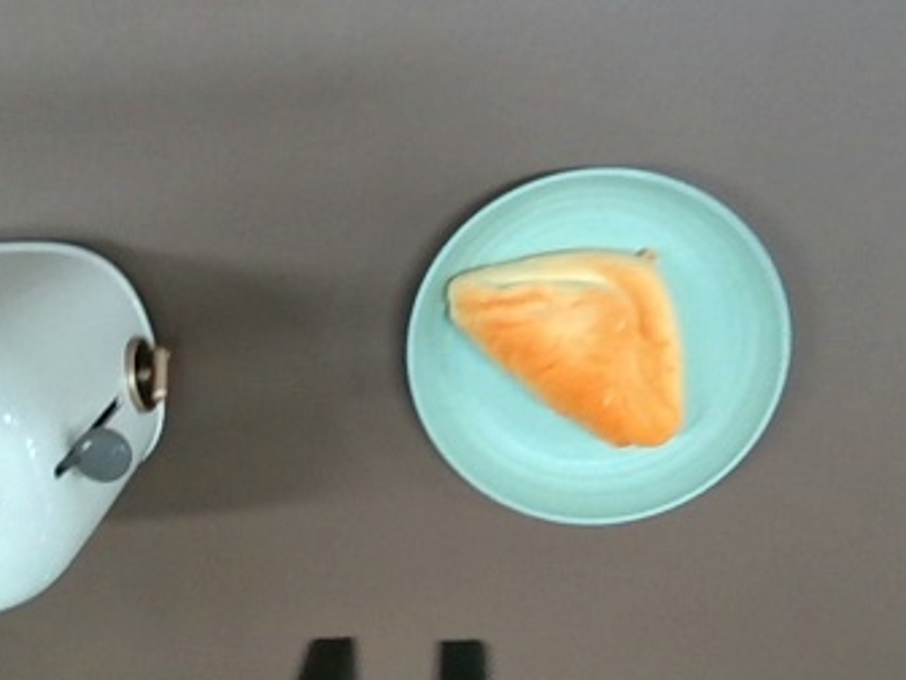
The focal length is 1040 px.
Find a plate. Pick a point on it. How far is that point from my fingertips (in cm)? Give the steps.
Where the fingertips would meet: at (405, 670), depth ≈ 15.5 cm
Plate: at (527, 457), depth ≈ 58.1 cm
Forward = object depth − fingertip depth = 58.1 − 15.5 = 42.6 cm
Right of the fingertips ≈ 4.1 cm
Down from the fingertips ≈ 2.7 cm
Distance = √(forward² + right² + down²) = √(42.6² + 4.1² + 2.7²) = 42.9 cm
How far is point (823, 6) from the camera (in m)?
0.509
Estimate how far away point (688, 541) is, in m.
0.609
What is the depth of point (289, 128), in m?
0.531
